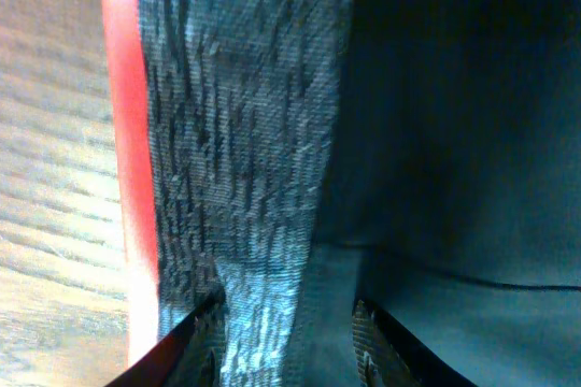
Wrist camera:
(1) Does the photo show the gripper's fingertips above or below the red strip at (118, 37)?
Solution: Below.
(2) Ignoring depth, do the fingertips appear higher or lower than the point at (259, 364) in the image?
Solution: Higher.
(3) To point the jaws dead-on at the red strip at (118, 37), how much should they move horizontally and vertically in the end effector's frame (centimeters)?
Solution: 3.3 cm left; 7.0 cm up.
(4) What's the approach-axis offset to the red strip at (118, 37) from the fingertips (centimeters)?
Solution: Roughly 0.5 cm.
